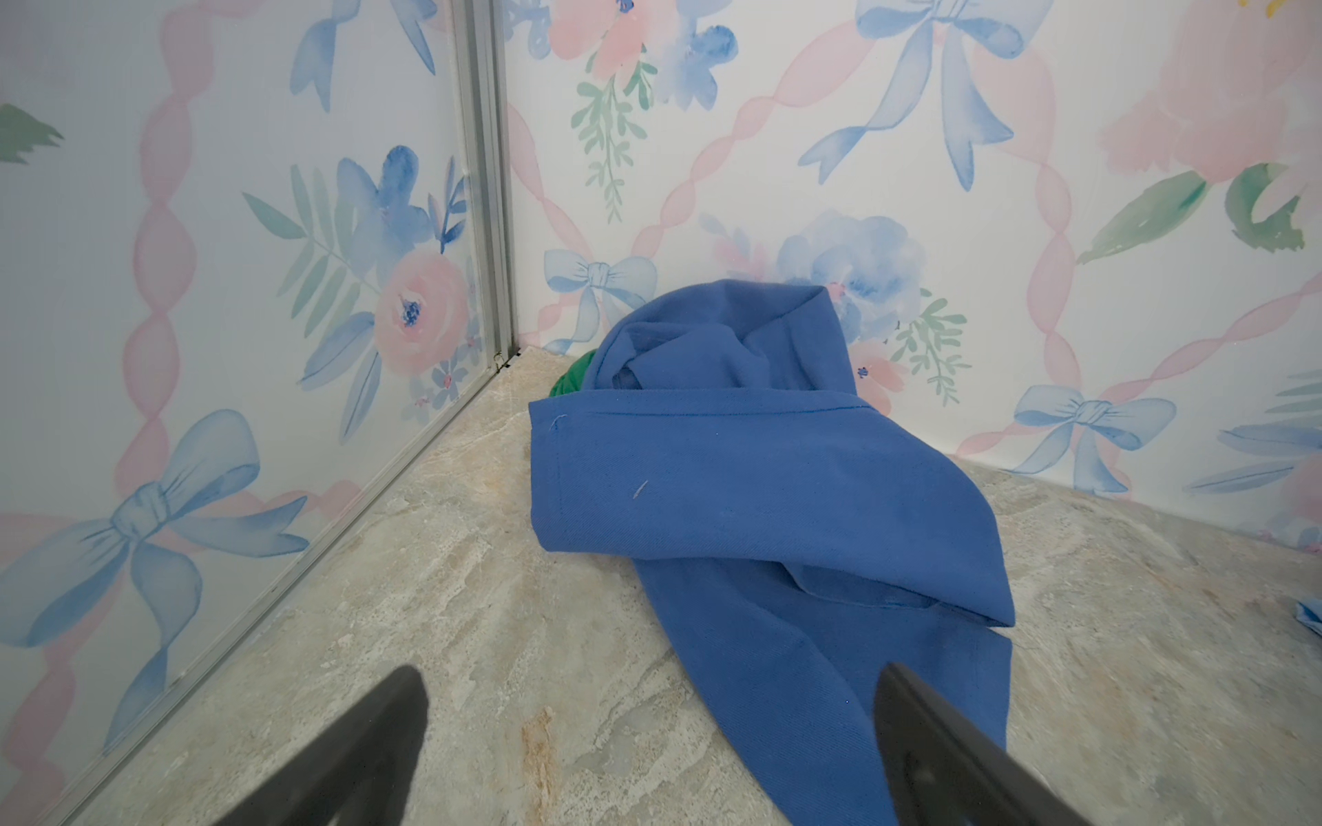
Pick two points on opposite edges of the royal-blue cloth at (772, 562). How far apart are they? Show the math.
True size ~ 25.3 cm
Endpoints: (671, 640), (925, 445)
Apparent size = sqrt((925 - 671)**2 + (640 - 445)**2) = 320 px
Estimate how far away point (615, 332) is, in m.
0.411
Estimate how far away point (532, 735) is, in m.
0.280
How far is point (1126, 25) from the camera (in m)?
0.354
